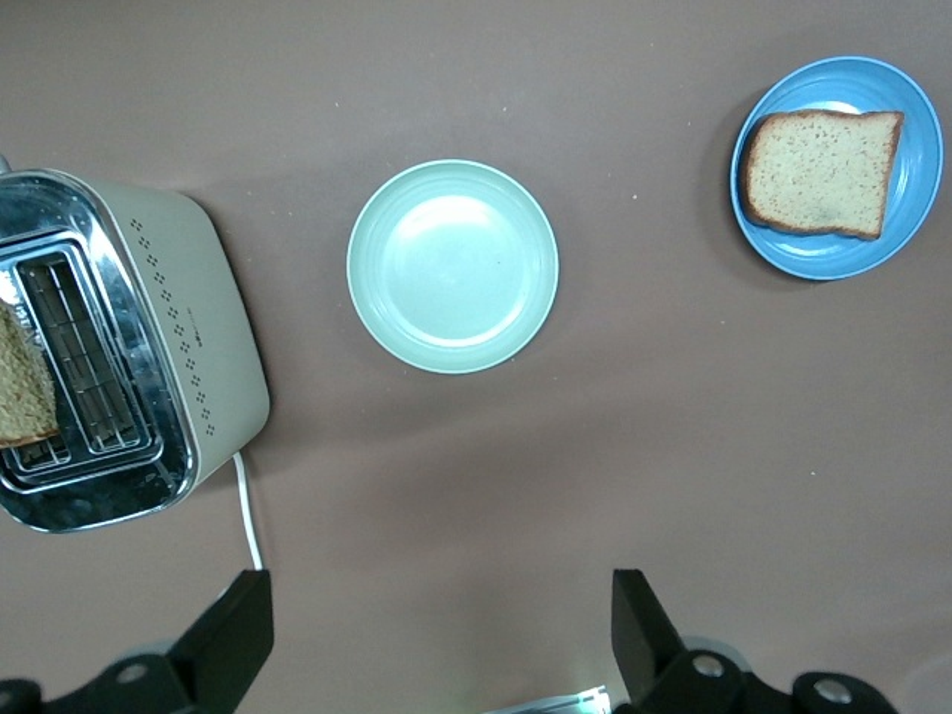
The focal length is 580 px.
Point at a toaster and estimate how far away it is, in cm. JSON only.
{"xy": [116, 278], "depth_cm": 38.2}
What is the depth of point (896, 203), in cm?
55.0
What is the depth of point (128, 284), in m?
0.384
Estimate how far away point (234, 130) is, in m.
0.533
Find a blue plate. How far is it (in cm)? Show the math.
Pixel: (857, 85)
Opposite edges: (756, 248), (918, 86)
Apparent size = √((918 − 756)² + (248 − 86)²) = 229 px
Physical size ≈ 20.1 cm
Distance = focal length × physical size ÷ apparent size = 580 × 20.1 ÷ 229 = 50.9 cm
